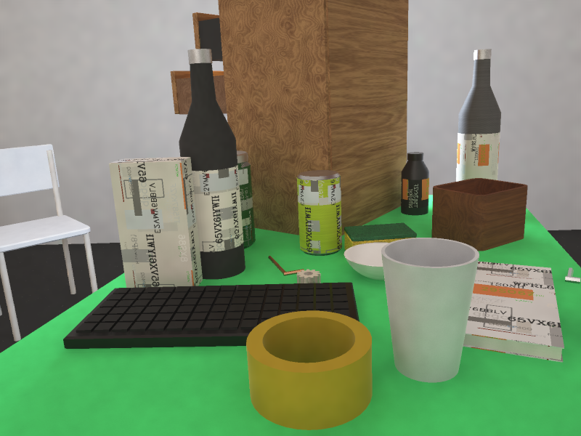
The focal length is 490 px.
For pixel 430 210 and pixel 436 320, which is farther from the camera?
pixel 430 210

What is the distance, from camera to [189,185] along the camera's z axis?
621 mm

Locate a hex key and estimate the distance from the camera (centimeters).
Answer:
(571,277), 60.1 centimeters

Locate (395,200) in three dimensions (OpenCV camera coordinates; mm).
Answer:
(215, -36, 1001)

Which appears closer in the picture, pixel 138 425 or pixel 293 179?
pixel 138 425

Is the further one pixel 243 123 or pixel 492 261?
pixel 243 123

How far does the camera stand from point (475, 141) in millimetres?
916

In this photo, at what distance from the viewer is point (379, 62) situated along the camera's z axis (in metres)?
0.879

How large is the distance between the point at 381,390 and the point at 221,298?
0.227 m

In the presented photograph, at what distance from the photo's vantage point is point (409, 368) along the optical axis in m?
0.419

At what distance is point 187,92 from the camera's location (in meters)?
0.966

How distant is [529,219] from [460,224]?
219mm

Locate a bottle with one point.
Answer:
(479, 126)

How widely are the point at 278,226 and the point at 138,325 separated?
0.408m

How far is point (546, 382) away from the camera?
16.02 inches

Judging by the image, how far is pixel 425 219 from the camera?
0.918 metres

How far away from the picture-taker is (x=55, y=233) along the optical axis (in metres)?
2.331

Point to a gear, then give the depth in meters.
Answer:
(309, 277), 0.621 meters

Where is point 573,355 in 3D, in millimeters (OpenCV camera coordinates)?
(257, 125, 444)

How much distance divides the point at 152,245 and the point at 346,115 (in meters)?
0.383
